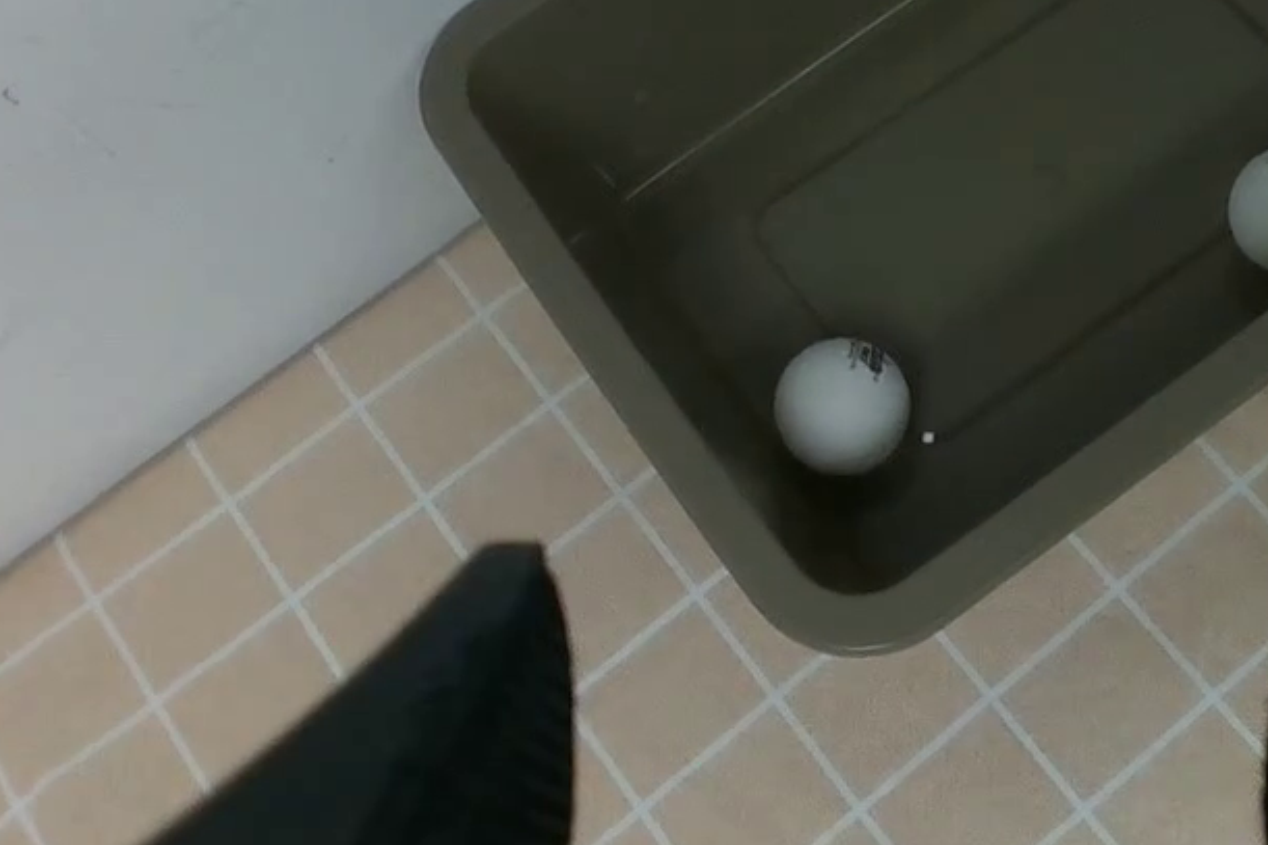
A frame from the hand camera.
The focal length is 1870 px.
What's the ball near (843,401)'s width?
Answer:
39 millimetres.
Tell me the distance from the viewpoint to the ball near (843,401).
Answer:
538 millimetres.
